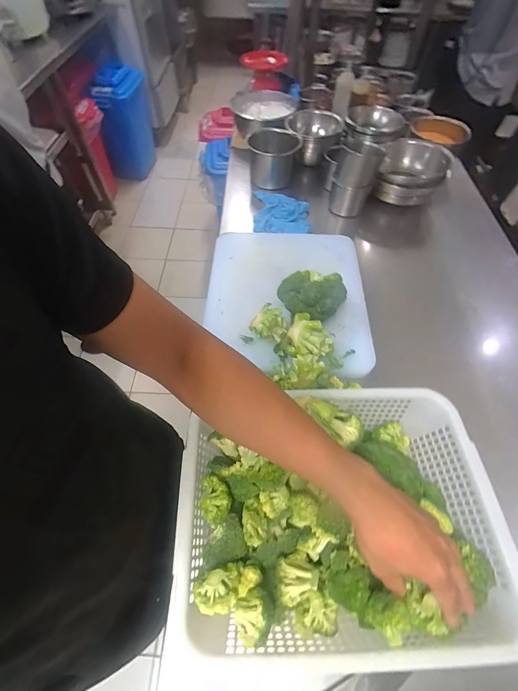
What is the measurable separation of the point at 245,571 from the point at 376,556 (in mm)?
164

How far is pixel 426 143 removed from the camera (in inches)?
34.57

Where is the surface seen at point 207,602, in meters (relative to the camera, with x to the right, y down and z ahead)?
(-0.056, 0.281, 0.334)

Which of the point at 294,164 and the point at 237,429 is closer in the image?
the point at 237,429

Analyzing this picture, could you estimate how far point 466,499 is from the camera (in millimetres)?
416

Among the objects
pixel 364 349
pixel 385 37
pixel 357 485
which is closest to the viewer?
pixel 357 485

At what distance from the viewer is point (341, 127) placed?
0.947 metres

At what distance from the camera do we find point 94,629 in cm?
31.8

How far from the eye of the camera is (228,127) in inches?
64.39

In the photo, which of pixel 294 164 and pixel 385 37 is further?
pixel 385 37

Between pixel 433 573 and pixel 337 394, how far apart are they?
0.231 m

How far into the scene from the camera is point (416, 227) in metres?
0.928

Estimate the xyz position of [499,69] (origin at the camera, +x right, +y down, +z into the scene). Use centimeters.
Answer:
(106.3, -121.8, 135.2)

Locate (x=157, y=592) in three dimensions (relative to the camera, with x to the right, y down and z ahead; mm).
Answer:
(-167, 404, 500)

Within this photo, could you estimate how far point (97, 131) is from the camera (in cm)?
193.7

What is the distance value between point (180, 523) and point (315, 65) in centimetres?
233.0

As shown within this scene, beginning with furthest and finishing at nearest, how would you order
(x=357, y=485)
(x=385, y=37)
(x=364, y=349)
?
(x=385, y=37) → (x=364, y=349) → (x=357, y=485)

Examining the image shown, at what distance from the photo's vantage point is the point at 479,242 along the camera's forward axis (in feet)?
2.733

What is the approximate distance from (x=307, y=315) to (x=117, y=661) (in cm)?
59.8

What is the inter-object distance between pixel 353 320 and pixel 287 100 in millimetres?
966

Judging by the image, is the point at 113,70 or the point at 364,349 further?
the point at 113,70

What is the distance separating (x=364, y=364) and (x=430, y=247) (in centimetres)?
50.0

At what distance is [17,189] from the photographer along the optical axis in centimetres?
18.4
